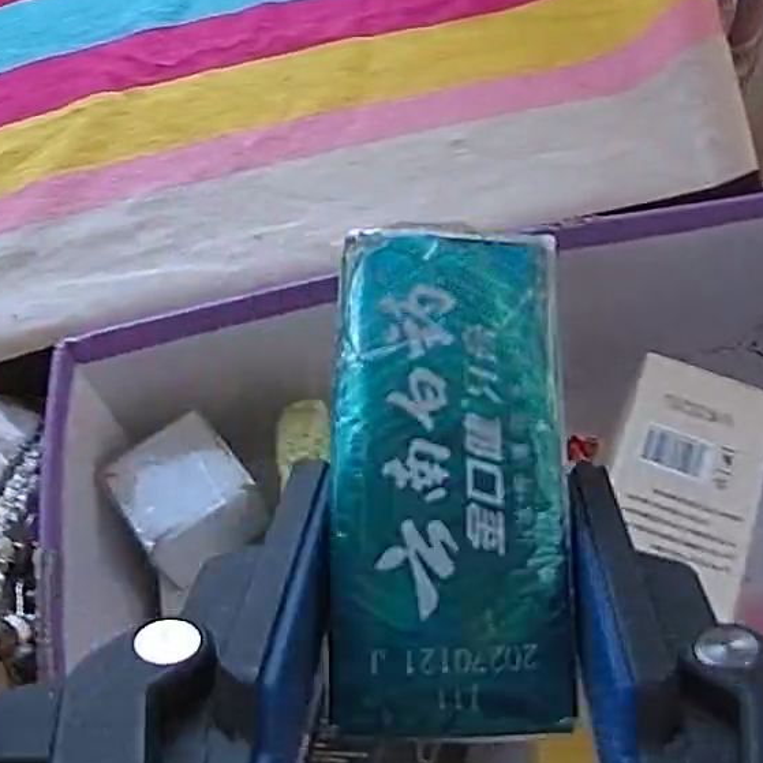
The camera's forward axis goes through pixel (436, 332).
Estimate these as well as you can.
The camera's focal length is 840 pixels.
**Compute the position of the teal pack relative to the camera in cm. Axis convention: x forward, y right, z down.**
(9.4, 0.0, 4.3)

